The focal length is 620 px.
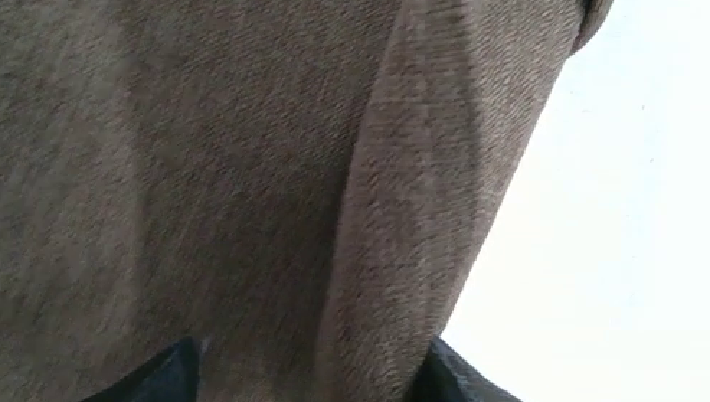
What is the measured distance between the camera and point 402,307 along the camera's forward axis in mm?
128

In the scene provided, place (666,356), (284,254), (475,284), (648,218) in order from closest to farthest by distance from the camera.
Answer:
(284,254), (475,284), (648,218), (666,356)

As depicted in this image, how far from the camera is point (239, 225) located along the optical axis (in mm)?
140

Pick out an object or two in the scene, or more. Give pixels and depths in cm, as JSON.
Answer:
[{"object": "napkin", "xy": [10, 108], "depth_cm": 11.2}]

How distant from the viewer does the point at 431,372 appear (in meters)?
0.131

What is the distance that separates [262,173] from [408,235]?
0.117 ft

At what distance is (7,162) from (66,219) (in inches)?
0.59

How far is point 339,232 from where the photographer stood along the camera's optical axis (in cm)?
13.8

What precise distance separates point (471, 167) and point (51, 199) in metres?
0.087

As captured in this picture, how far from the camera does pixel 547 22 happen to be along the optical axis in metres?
0.155

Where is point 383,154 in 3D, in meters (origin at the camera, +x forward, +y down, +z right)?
(0.135, -0.010, 0.006)

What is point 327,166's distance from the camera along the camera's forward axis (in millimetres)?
148

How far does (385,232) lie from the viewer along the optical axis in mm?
131

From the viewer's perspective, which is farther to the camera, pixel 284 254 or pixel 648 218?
pixel 648 218

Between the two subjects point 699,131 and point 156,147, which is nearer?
point 156,147

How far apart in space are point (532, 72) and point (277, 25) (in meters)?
0.064

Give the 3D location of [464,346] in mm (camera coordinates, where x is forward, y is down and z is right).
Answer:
(192, 46, 34)

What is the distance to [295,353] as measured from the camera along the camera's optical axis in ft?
0.506
